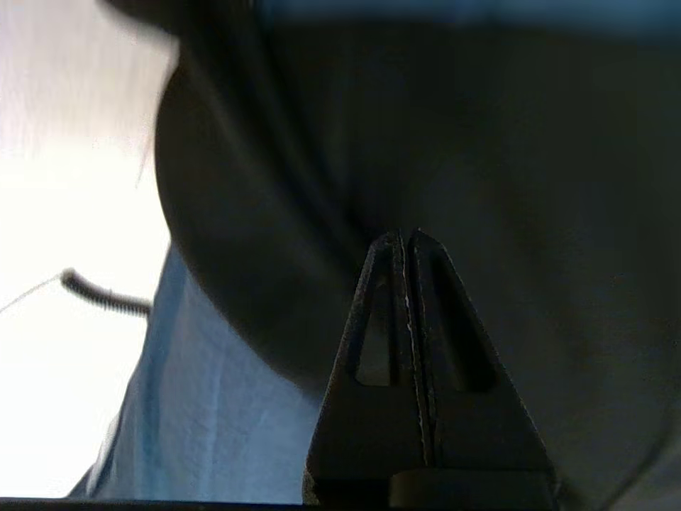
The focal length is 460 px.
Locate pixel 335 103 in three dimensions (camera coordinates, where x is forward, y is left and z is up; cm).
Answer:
(17.1, 0.1, 5.6)

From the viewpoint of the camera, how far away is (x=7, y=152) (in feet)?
2.34

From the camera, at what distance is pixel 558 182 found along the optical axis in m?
0.18

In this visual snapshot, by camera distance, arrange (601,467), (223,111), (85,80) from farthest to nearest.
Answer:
(85,80) → (601,467) → (223,111)

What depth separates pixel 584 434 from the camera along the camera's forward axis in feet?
0.74

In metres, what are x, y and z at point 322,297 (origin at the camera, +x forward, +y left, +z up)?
(0.187, 0.007, -0.017)

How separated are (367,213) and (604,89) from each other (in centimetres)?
10.0

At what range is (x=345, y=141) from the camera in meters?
0.17

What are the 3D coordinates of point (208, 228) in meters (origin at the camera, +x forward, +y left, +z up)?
(0.190, 0.053, 0.011)

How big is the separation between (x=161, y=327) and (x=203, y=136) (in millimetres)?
138

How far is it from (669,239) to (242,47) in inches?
7.44

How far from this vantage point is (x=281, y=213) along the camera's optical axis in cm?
17.4

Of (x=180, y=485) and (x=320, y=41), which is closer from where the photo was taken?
(x=320, y=41)

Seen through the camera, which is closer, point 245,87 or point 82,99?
point 245,87

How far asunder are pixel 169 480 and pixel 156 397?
51 mm

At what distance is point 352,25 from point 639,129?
0.12 m

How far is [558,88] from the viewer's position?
0.17 metres

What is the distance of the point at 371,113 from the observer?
17.2 cm

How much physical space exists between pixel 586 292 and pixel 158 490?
274 mm

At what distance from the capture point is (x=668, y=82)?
6.50 inches

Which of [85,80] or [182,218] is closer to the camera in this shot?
[182,218]

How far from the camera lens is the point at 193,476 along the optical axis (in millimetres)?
269

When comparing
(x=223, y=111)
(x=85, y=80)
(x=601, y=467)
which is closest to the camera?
(x=223, y=111)
